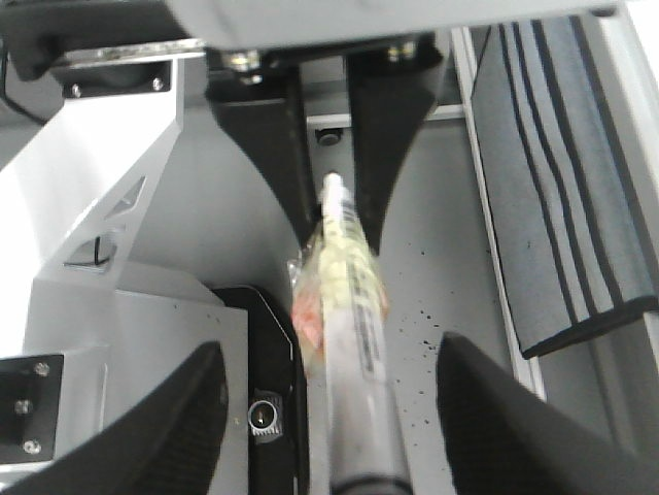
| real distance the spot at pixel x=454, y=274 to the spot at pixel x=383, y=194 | 1017 millimetres |
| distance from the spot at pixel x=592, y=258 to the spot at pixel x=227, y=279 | 868 millimetres |
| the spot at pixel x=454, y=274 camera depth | 1130 millimetres |
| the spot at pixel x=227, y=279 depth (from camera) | 1162 millimetres |
